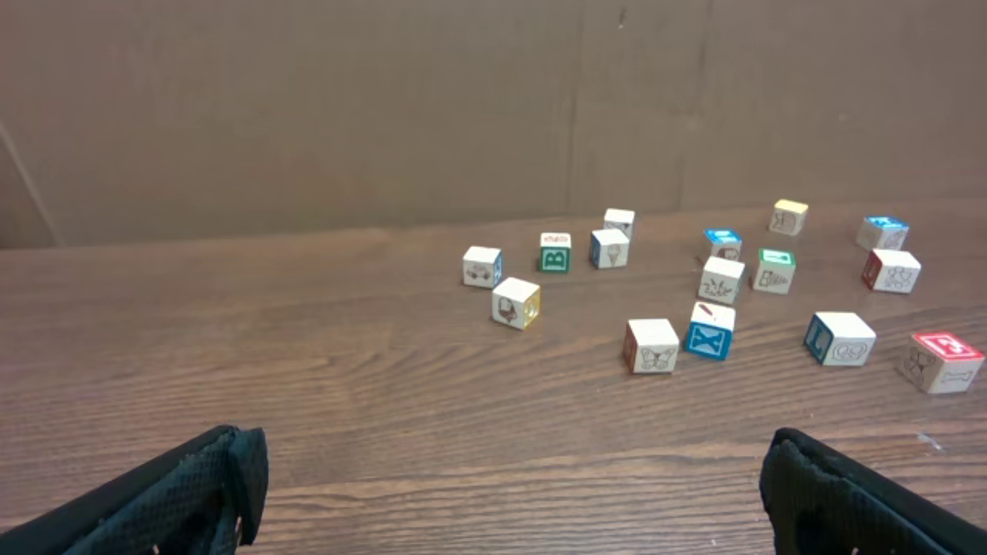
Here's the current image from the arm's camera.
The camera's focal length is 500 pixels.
If the green-faced cube at 557,241 slid steadily rightward across the picture while the pale wooden cube at 941,363 stayed put, would their side-to-side gap shrink at first? yes
If this picture were rotated 90 degrees counterclockwise, which of the green-faced cube at 557,241 or the pale wooden cube at 941,363 would be further left? the green-faced cube
Raising the minimum range of a depth filter until one of the green-faced cube at 557,241 or the pale wooden cube at 941,363 is dropped, which goes first? the pale wooden cube
Ignoring the half of the frame that the pale wooden cube at 941,363 is in, which half remains to look at, left or right? left
